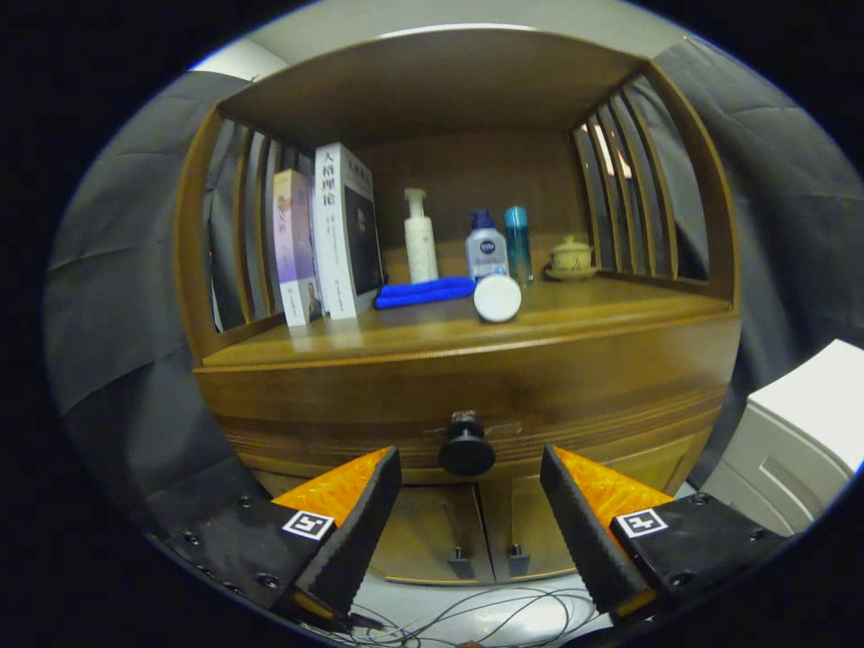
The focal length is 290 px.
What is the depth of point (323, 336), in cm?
25.8
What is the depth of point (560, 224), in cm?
51.5
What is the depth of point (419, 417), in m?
0.21
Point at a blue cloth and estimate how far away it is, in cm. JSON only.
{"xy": [425, 292], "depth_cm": 38.0}
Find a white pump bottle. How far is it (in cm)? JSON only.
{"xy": [419, 238], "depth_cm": 41.4}
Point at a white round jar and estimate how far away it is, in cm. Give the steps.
Location: (497, 298)
Opposite edges: (472, 298), (521, 298)
Apparent span = 521 - 472 = 49 px
Real span ≈ 3.8 cm
Distance from the camera = focal length * real span / apparent span = 290 * 3.8 / 49 = 22.5 cm
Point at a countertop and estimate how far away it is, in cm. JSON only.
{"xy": [612, 310], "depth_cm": 23.5}
